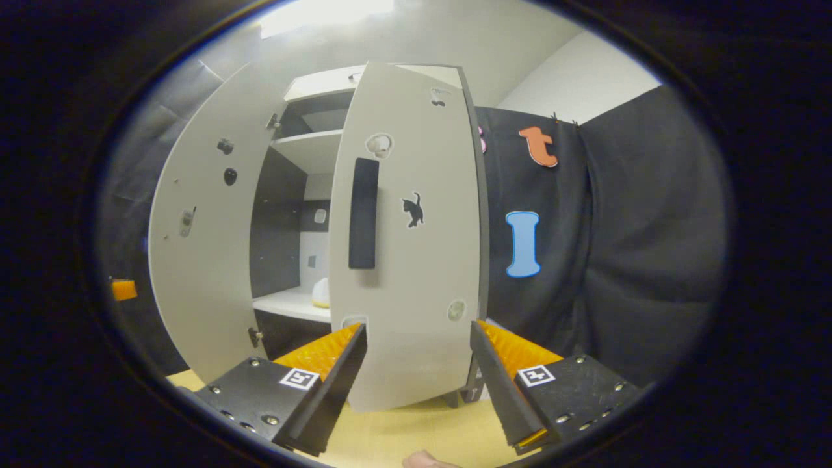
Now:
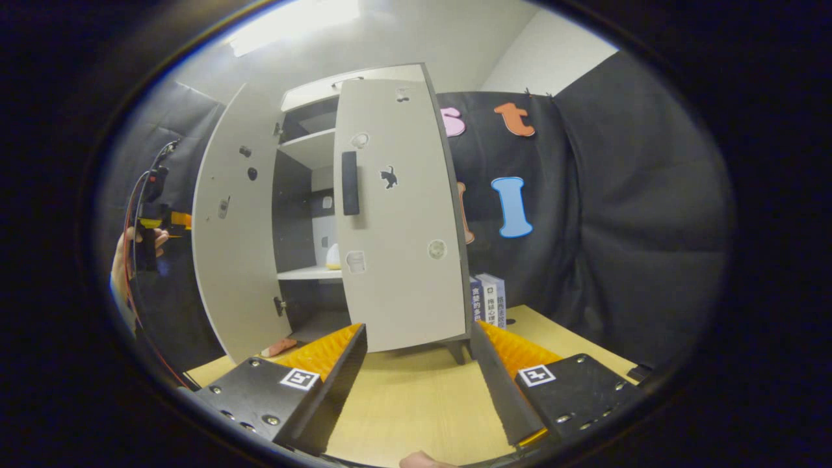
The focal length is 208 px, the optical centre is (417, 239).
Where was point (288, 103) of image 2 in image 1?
[294, 92]
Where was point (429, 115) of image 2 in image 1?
[464, 126]
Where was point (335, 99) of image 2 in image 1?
[350, 93]
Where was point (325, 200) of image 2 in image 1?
[318, 213]
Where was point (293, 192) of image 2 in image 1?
[282, 199]
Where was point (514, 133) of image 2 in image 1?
[536, 162]
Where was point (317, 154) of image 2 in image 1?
[317, 157]
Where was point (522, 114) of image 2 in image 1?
[547, 142]
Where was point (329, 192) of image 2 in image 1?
[324, 204]
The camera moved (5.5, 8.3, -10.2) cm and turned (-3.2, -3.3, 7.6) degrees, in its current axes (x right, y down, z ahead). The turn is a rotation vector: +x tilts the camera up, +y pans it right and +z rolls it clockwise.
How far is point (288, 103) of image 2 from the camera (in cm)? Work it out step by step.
In image 1: (294, 92)
Lens distortion: too large to triangulate
Depth by eye ≈ 49.1 cm
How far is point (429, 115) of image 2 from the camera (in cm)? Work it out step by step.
In image 1: (464, 126)
Lens distortion: too large to triangulate
Depth by eye ≈ 44.6 cm
